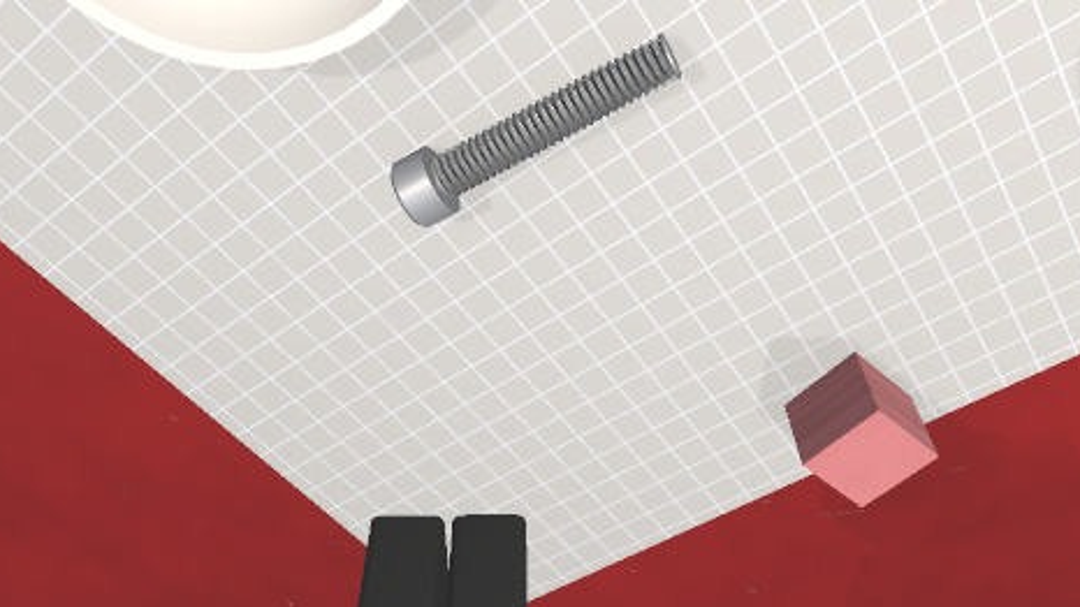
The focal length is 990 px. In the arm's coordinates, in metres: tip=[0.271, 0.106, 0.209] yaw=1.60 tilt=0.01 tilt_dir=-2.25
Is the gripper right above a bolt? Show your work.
Bolt: pixel (524, 133)
Where the gripper would land: (486, 169)
Offset right in the picture ≈ 0.008 m
Offset up in the picture ≈ 0.009 m
Picture right, in the arm's axes = (cos(yaw), sin(yaw)) = (cos(1.60), sin(1.60)) = (-0.029, 1.000)
Picture up, in the arm's axes = (-sin(yaw), cos(yaw)) = (-1.000, -0.029)
Move = offset right × picture right + offset up × picture up = 0.008 × (-0.029, 1.000) + 0.009 × (-1.000, -0.029) = (-0.009, 0.008) m
Goal = tip + move = (0.271, 0.106) + (-0.009, 0.008) = (0.262, 0.114) m
Length of the move = √((-0.009)² + 0.008²) = 0.012 m
Lined up (within 0.02 m)? 0.012 < 0.02, so yes
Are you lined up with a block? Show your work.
Block: pixel (858, 432)
Where the gripper would land: (486, 169)
Offset right in the picture ≈ 0.086 m
Offset up in the picture ≈ -0.064 m
Picture right, in the arm's axes = (cos(yaw), sin(yaw)) = (cos(1.60), sin(1.60)) = (-0.029, 1.000)
Picture up, in the arm's axes = (-sin(yaw), cos(yaw)) = (-1.000, -0.029)
Move = offset right × picture right + offset up × picture up = 0.086 × (-0.029, 1.000) + (-0.064) × (-1.000, -0.029) = (0.062, 0.088) m
Goal = tip + move = (0.271, 0.106) + (0.062, 0.088) = (0.333, 0.194) m
Length of the move = √(0.062² + 0.088²) = 0.108 m
Lined up (within 0.02 m)? 0.108 ≥ 0.02, so no
